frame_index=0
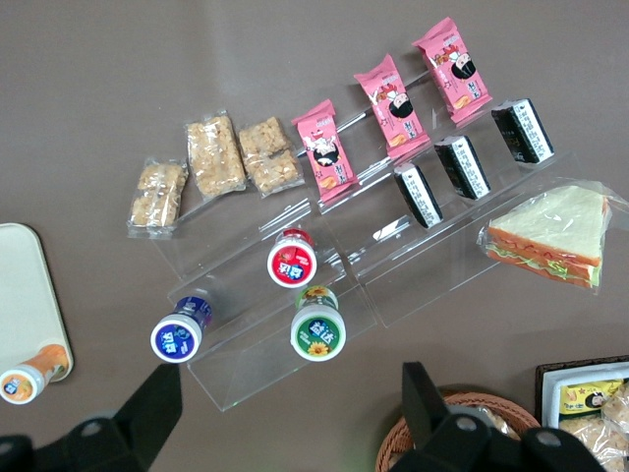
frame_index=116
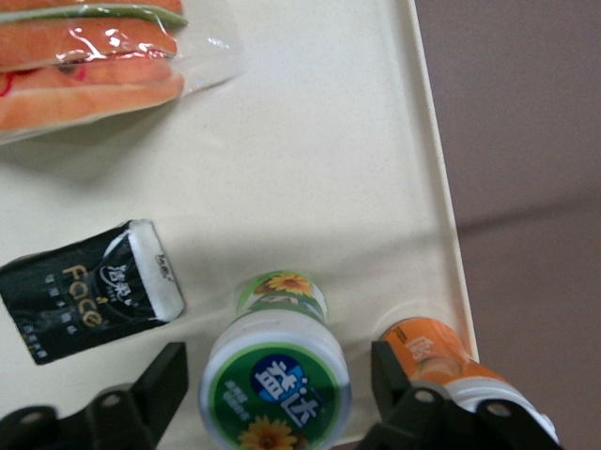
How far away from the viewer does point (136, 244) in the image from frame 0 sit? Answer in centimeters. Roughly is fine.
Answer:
From where the picture was taken, point (136, 244) in the image from frame 0 is about 59 cm away.
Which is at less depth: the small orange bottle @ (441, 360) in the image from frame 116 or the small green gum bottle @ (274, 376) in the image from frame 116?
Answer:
Of the small orange bottle @ (441, 360) in the image from frame 116 and the small green gum bottle @ (274, 376) in the image from frame 116, the shallower in depth is the small green gum bottle.
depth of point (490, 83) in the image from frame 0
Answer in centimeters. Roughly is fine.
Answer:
The estimated depth of point (490, 83) in the image from frame 0 from the camera is 55 cm.
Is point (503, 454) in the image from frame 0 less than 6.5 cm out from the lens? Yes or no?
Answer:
no
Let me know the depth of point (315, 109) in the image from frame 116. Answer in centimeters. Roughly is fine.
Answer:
Relative to the camera, point (315, 109) in the image from frame 116 sits at a depth of 19 cm.
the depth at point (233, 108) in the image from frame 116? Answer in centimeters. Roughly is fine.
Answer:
Measured from the camera, point (233, 108) in the image from frame 116 is 19 cm away.
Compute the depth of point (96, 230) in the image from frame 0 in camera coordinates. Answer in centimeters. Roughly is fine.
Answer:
Along the camera's viewing axis, point (96, 230) in the image from frame 0 is 58 cm out.
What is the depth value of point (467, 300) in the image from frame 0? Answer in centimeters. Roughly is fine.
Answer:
Point (467, 300) in the image from frame 0 is at a depth of 62 cm.
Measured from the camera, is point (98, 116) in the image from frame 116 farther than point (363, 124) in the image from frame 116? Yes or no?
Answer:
no
